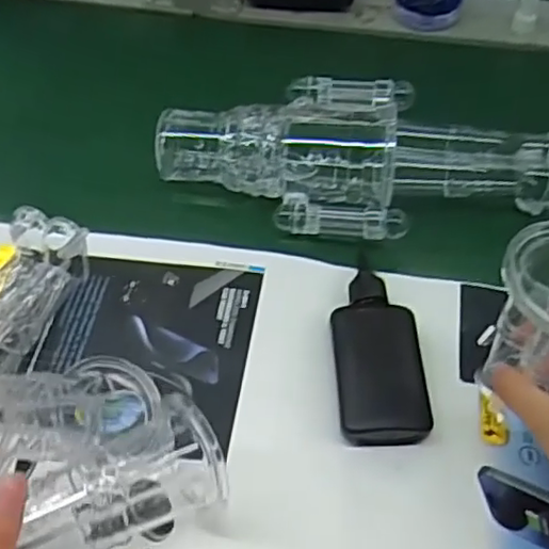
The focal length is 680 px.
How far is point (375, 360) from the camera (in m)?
0.44
